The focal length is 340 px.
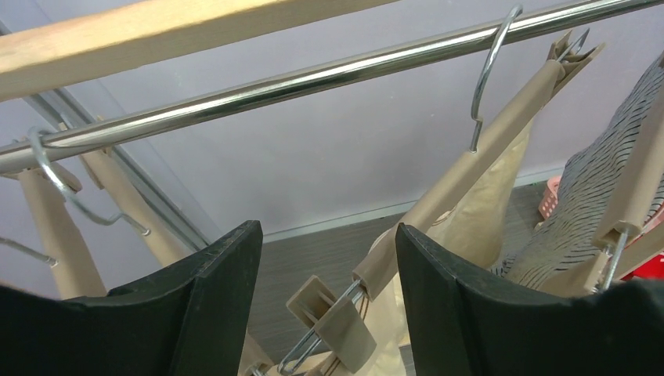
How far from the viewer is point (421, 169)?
65.8 centimetres

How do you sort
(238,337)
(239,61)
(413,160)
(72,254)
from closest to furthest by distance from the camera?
1. (238,337)
2. (72,254)
3. (239,61)
4. (413,160)

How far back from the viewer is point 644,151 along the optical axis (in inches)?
6.64

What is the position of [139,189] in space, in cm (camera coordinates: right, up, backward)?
(-30.5, 0.0, -53.4)

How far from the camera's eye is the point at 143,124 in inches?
5.11

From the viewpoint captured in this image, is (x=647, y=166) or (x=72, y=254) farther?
(x=72, y=254)

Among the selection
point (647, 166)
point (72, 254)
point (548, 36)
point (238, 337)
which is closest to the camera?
point (238, 337)

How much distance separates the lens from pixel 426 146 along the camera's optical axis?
60.8 cm

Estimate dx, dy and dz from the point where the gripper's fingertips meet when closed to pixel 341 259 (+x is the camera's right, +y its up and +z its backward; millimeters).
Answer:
(23, -122, -532)

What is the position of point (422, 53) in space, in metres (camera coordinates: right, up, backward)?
(0.035, 0.053, -0.131)

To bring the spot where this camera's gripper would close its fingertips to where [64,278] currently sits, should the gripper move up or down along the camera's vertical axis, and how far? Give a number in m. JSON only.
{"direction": "down", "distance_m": 0.030}

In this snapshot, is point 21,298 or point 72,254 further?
point 72,254

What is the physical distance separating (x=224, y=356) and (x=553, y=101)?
0.660 meters

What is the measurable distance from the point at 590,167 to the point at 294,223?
0.555 metres

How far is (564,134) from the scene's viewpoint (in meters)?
0.648

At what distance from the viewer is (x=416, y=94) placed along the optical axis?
51.1 centimetres

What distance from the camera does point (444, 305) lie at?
0.271 feet

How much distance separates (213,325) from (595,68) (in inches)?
26.38

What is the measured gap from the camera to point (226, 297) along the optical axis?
102 mm

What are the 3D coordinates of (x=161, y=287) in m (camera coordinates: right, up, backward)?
(-0.038, -0.022, -0.076)

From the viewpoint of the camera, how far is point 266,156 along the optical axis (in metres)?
0.560

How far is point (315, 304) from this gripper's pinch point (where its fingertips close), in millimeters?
38

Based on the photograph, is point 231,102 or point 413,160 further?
point 413,160

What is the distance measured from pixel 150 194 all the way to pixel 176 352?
55.8 centimetres

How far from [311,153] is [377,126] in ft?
0.392

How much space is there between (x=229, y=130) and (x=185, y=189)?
0.529ft

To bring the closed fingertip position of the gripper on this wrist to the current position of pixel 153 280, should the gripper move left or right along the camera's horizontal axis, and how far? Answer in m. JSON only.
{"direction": "left", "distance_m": 0.041}
